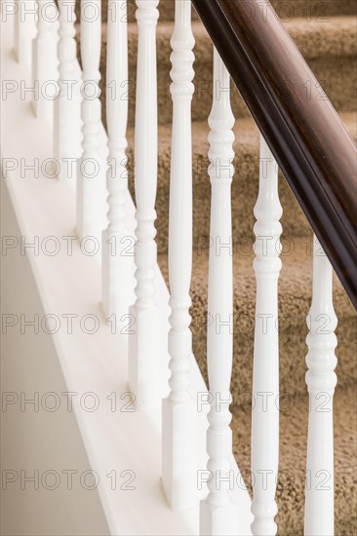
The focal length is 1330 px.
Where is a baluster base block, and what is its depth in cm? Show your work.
Position in the image: (179, 453)
Opposite edges: (178, 402), (180, 509)
Apparent size = √((180 - 178)² + (509 - 402)²) = 107 px
Physical size ≈ 13.0 cm
Depth = focal length × physical size / apparent size = 1330 × 13.0 / 107 = 161.6 cm
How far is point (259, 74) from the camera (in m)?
1.359
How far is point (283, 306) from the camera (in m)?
1.929
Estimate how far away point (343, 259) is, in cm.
128.3
